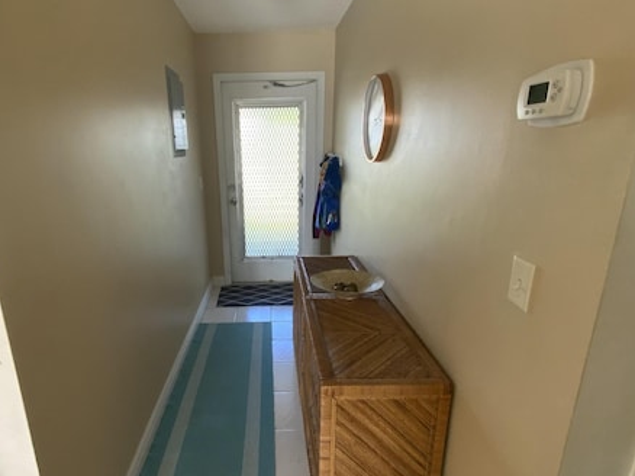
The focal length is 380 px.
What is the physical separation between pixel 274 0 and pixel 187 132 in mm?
1058

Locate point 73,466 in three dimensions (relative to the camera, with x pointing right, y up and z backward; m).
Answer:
(-0.75, -0.70, -1.05)

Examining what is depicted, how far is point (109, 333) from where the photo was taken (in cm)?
135

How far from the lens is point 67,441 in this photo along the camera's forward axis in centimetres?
103

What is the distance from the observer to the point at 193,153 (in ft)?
10.00

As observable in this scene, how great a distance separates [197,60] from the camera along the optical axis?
10.7 feet

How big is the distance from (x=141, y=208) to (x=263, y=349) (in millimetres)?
1393

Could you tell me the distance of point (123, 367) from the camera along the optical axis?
4.83 feet

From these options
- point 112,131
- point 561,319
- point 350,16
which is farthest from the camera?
point 350,16

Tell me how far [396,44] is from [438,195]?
85 cm

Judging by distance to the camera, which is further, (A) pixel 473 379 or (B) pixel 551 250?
(A) pixel 473 379

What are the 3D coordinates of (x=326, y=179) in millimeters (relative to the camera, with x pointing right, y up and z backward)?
(51, 477, -3220)

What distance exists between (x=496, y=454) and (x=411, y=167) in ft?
3.54

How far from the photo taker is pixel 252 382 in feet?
7.46

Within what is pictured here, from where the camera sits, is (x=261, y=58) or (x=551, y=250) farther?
(x=261, y=58)

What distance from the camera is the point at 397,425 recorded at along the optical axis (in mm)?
1309

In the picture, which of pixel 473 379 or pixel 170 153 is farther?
pixel 170 153

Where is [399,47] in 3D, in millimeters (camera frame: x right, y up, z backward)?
(348, 850, -1825)

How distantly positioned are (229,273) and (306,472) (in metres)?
2.41

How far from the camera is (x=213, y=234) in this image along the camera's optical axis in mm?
3684

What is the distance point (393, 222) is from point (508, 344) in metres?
0.97

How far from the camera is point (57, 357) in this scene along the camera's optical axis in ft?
3.26

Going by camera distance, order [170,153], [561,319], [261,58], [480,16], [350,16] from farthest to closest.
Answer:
[261,58]
[350,16]
[170,153]
[480,16]
[561,319]
